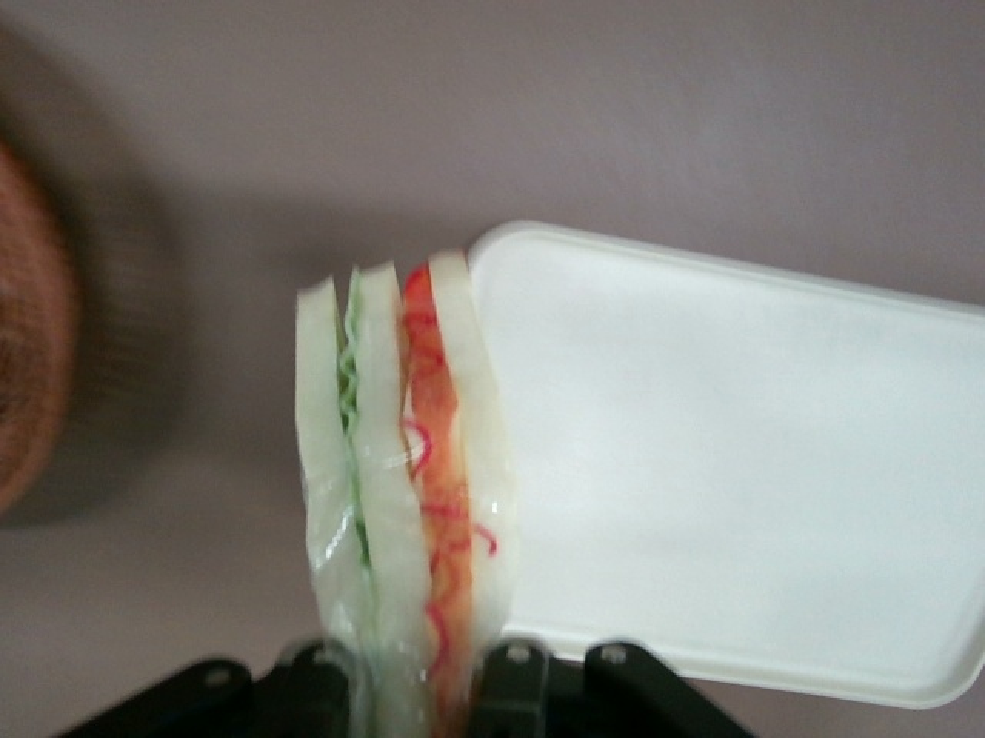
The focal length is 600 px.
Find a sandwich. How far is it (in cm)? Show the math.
Location: (402, 477)
Endpoints: (307, 508), (512, 489)
Size in the image = sqrt((512 - 307)^2 + (508 - 489)^2) = 206 px
True size: about 4.3 cm
Depth = focal length * true size / size in the image = 600 * 4.3 / 206 = 12.5 cm
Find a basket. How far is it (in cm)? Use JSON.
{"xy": [30, 369], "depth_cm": 28.9}
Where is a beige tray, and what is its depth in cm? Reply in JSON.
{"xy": [741, 477], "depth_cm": 35.3}
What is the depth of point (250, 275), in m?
0.32
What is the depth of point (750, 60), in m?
0.29
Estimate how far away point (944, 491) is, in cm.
35.8
